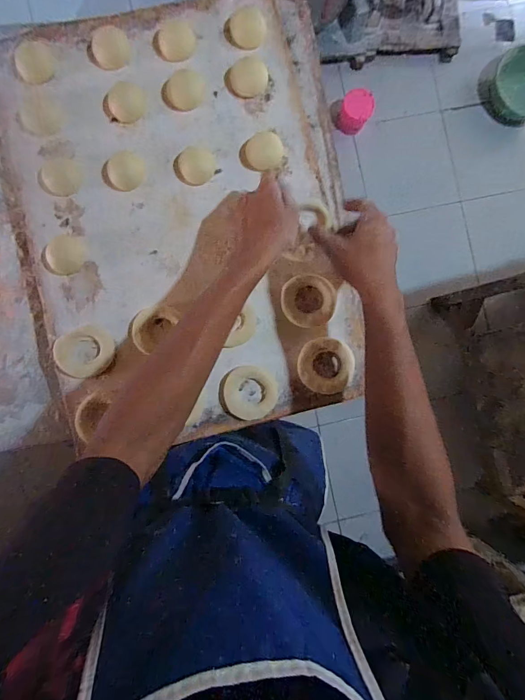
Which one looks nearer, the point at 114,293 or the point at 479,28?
the point at 114,293

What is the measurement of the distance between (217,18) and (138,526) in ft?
2.147

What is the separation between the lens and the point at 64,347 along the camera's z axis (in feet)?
1.524

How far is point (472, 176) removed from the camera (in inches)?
62.27

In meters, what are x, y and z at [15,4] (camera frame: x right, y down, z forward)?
(-1.033, -1.450, 1.392)

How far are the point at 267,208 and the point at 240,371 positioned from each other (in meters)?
0.213

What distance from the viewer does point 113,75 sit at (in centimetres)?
46.6

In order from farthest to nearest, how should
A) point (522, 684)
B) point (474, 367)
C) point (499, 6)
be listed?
point (499, 6) → point (474, 367) → point (522, 684)

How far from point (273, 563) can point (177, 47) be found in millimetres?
632

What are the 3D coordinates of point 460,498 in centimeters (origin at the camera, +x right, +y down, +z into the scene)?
(79.0, 59.0, 145.2)

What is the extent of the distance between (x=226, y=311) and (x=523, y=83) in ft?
6.186

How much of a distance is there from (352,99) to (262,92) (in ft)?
3.661

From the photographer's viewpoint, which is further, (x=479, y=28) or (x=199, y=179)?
(x=479, y=28)

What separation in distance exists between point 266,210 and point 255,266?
0.073 meters

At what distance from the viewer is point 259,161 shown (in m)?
0.475

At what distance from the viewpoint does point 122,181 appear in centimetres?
46.9

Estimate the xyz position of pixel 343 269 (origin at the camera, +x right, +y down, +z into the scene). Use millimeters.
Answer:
(89, -89, 384)

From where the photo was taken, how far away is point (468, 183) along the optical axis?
159.7cm

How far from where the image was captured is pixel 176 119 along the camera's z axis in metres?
0.478

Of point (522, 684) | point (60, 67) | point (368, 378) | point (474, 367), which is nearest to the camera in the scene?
point (522, 684)

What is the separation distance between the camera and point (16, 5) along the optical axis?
1.388 meters

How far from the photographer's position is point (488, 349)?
124.3 centimetres

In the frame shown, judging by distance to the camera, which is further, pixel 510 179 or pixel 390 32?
pixel 510 179
